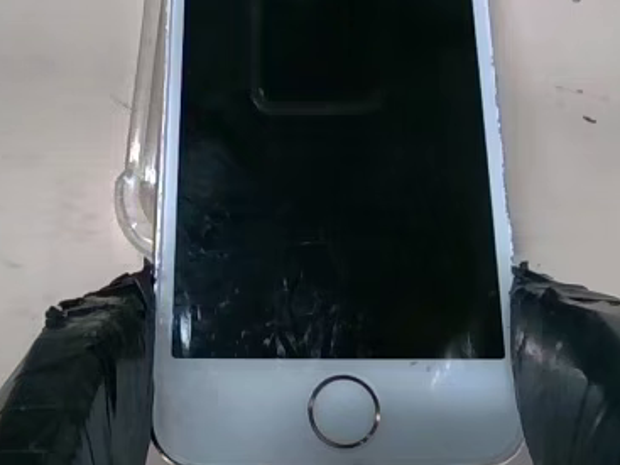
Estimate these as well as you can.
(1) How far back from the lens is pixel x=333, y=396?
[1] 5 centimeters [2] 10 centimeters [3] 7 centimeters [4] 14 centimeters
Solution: [2] 10 centimeters
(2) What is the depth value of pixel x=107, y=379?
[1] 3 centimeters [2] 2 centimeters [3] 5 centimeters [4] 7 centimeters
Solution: [4] 7 centimeters
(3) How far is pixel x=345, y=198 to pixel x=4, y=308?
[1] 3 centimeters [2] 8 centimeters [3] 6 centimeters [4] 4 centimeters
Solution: [3] 6 centimeters
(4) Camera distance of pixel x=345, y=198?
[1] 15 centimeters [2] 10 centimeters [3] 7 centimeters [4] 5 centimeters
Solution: [2] 10 centimeters
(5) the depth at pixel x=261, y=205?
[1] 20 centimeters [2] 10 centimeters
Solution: [2] 10 centimeters
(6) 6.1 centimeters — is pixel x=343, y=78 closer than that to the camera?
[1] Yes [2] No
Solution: [2] No
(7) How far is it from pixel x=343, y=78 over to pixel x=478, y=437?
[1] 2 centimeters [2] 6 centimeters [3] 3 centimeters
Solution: [2] 6 centimeters
